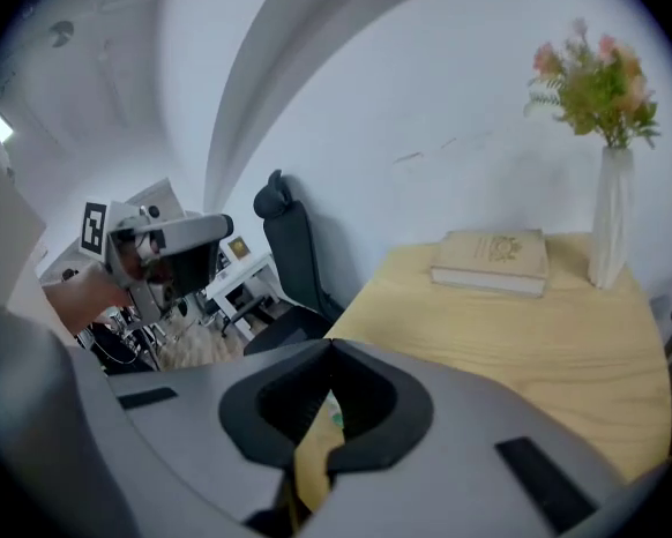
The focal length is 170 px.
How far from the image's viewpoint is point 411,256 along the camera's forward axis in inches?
19.16

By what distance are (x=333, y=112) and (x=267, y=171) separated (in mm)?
502

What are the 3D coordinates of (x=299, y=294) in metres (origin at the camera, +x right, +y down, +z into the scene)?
(-0.185, 0.134, 0.877)

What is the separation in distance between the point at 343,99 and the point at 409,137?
0.217 m

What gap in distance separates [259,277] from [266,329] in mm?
1341

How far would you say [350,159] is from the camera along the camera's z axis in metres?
0.480

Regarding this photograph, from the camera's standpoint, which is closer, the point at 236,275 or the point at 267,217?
the point at 267,217

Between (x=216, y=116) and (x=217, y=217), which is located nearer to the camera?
(x=217, y=217)

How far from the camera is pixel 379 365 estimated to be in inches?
3.08

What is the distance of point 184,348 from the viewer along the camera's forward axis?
8.211ft

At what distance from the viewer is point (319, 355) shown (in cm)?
9.6

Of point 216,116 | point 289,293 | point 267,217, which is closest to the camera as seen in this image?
point 216,116

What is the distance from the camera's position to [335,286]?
105.7 cm

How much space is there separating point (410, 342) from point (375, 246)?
41.9cm

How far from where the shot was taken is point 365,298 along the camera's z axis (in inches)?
17.58

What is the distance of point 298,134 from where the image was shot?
521 mm

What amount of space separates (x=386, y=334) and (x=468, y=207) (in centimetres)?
36.3

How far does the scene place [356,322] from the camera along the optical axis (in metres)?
0.395

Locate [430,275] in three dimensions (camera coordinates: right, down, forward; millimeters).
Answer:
(227, 17, 391)

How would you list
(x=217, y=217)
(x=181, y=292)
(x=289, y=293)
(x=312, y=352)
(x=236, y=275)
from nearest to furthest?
(x=312, y=352), (x=217, y=217), (x=181, y=292), (x=289, y=293), (x=236, y=275)

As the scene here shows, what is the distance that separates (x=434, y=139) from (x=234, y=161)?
112.4 centimetres

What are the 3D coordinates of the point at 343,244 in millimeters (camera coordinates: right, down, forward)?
(33, -110, 762)
